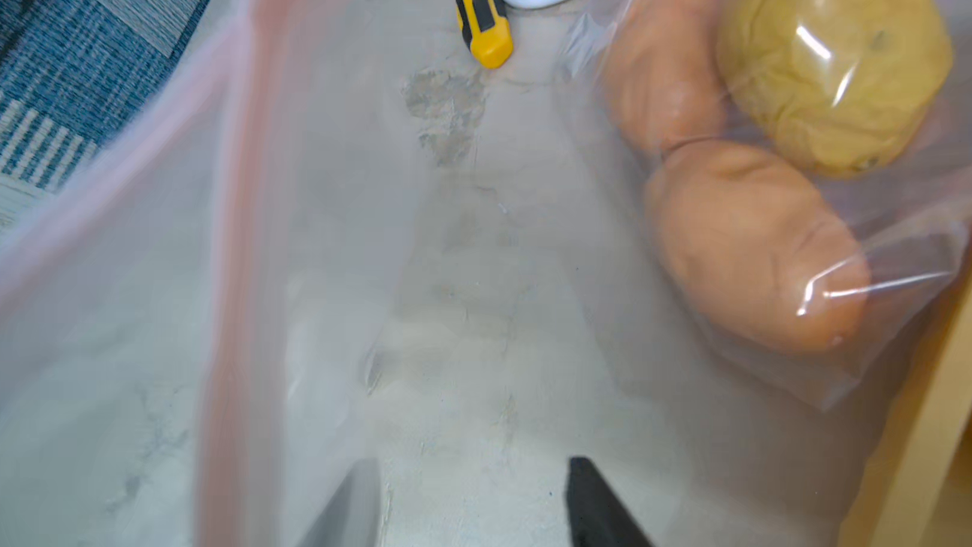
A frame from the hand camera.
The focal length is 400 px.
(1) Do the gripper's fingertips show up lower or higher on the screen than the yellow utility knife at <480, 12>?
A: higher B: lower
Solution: B
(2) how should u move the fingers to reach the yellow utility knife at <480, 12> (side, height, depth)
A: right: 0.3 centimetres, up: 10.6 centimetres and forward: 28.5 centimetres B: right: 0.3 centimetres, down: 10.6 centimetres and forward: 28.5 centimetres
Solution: A
